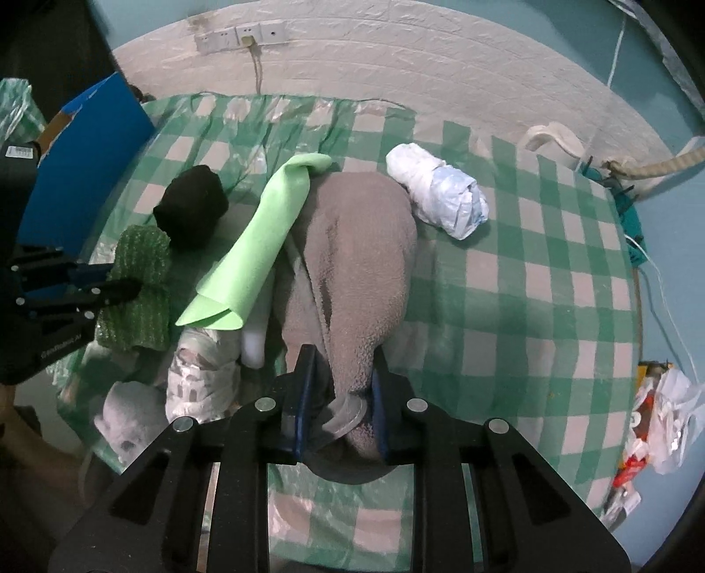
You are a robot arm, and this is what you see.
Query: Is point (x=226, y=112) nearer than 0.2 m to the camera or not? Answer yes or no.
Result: no
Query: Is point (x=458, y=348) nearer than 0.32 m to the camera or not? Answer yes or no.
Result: yes
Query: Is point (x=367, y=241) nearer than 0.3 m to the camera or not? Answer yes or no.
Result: yes
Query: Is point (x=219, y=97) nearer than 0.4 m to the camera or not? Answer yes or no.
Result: yes
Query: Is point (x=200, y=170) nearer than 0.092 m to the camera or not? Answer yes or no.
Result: no
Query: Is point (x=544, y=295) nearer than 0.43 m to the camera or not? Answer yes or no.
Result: yes
